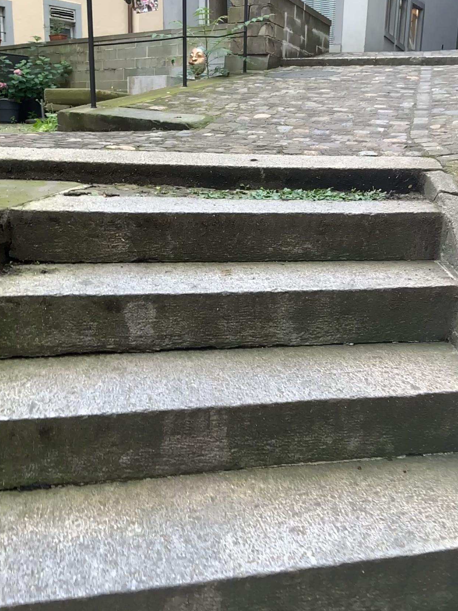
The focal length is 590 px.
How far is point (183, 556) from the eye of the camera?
1.14 m

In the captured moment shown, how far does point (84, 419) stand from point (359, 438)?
670 mm

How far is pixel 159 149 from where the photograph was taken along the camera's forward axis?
8.99 ft

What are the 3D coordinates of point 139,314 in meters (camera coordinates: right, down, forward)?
(-0.25, 0.02, 1.62)

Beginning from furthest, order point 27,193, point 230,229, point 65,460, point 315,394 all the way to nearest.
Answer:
1. point 27,193
2. point 230,229
3. point 315,394
4. point 65,460

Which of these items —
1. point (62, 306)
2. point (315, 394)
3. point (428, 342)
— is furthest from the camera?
point (428, 342)

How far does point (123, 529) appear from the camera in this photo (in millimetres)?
1207

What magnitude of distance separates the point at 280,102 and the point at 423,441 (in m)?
3.18

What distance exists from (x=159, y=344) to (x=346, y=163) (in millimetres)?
1437

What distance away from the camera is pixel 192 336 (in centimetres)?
166

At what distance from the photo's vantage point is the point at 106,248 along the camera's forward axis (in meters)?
1.87

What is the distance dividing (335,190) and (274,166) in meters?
0.39

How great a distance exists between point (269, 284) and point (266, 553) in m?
0.78

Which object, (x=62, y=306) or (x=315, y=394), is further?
(x=62, y=306)

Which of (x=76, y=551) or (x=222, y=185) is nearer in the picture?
(x=76, y=551)

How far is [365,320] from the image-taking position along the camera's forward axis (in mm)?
1746

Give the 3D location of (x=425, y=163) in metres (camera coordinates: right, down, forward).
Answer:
(0.89, -0.65, 2.63)

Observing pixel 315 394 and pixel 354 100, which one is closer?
pixel 315 394

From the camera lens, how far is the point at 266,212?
1.94 meters

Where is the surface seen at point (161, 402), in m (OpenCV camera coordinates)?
(-0.16, 0.23, 1.38)

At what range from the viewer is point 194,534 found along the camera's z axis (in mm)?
1197

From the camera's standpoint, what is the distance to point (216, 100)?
4.31 m

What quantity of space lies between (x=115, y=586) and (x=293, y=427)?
0.55 metres
